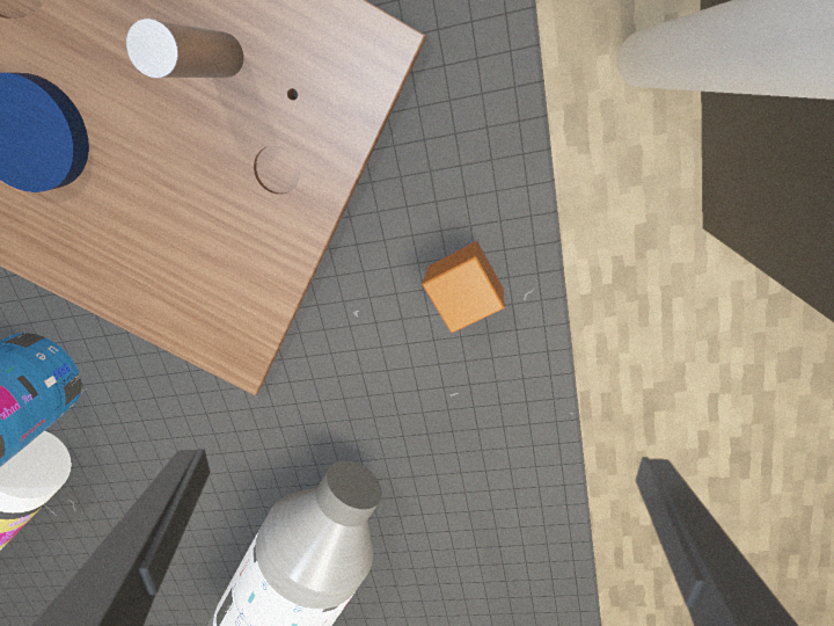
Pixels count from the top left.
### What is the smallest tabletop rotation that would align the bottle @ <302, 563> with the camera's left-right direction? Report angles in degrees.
62°

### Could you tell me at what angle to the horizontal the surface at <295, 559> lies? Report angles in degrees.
37°

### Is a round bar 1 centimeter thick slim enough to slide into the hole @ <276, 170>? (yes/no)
yes

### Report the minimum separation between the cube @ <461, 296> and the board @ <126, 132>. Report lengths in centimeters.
5 centimeters

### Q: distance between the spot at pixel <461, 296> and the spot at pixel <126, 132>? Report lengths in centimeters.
16 centimeters

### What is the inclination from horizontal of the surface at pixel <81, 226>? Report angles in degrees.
0°

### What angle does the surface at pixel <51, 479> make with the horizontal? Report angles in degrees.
90°

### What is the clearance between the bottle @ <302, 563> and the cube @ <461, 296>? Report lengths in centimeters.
9 centimeters

